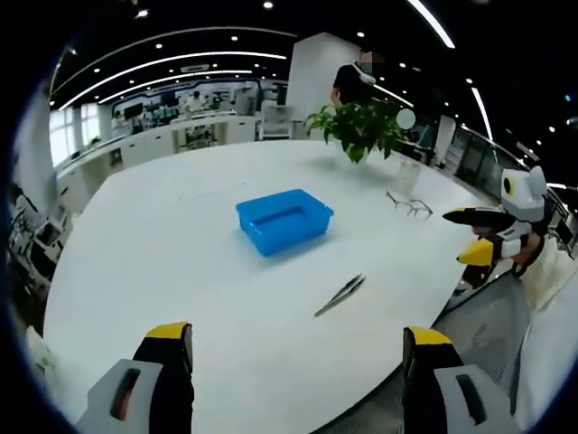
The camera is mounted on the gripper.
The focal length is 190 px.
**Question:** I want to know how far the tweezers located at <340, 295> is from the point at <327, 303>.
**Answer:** roughly 2.8 centimetres

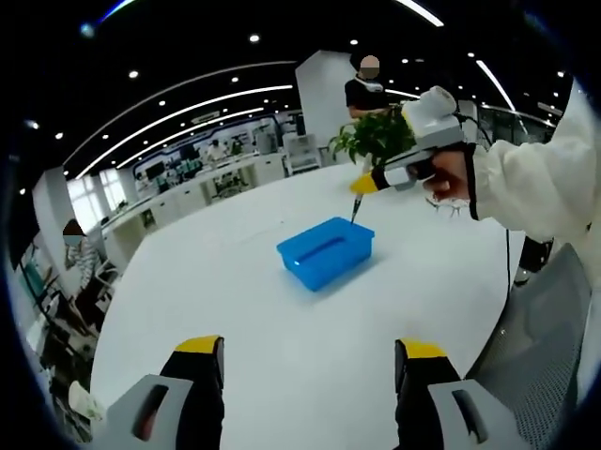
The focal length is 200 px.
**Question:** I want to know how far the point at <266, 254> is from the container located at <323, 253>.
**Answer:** roughly 14.2 centimetres

